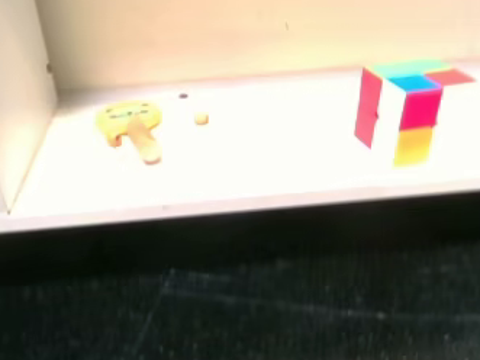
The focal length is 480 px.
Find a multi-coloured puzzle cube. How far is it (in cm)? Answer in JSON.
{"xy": [403, 86], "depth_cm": 27.2}
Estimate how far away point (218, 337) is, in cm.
30.3
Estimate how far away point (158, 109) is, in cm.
37.7
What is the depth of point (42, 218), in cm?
28.0
